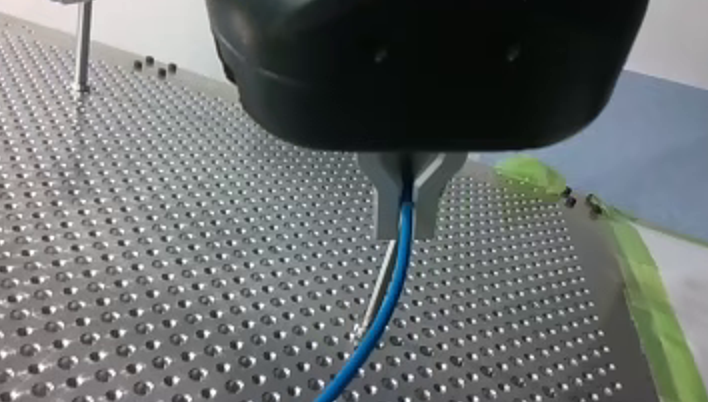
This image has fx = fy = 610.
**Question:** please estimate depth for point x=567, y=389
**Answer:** ~0.388 m

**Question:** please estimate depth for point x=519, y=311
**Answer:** ~0.457 m

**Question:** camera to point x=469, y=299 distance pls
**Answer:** ~0.452 m

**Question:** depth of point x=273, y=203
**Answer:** ~0.507 m

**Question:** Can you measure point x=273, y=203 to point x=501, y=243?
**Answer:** ~0.210 m

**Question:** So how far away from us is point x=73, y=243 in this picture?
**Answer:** ~0.389 m

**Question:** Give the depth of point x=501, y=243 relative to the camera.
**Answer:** ~0.554 m

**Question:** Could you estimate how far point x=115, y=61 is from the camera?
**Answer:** ~0.717 m

